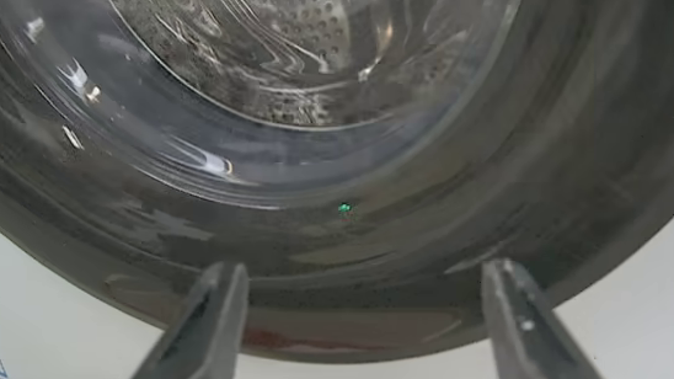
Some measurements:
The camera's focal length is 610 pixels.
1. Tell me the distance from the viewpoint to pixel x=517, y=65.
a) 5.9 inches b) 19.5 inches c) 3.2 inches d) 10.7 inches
d
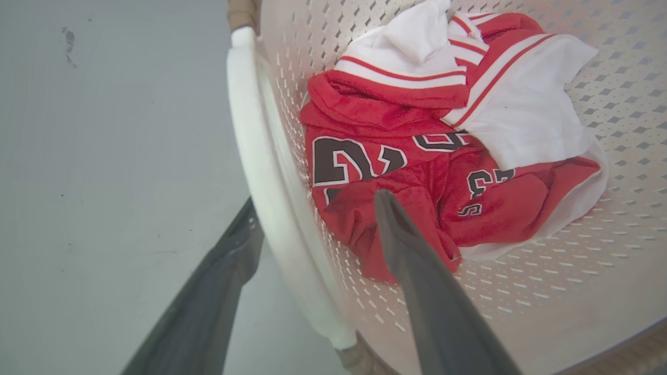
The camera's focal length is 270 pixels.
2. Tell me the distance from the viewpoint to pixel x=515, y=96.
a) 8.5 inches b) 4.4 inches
a
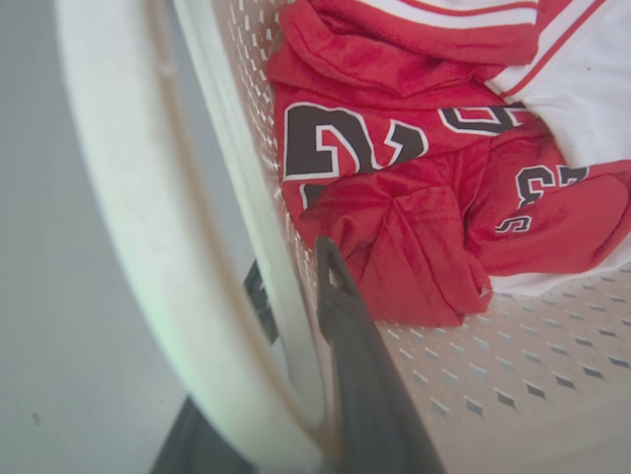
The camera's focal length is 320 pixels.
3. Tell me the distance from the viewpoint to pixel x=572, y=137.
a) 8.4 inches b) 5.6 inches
a
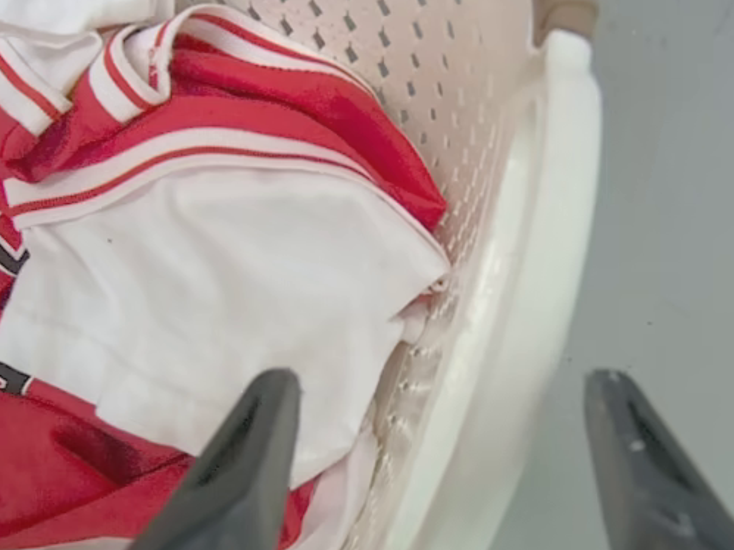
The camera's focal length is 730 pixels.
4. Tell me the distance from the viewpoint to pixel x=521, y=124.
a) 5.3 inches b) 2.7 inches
a
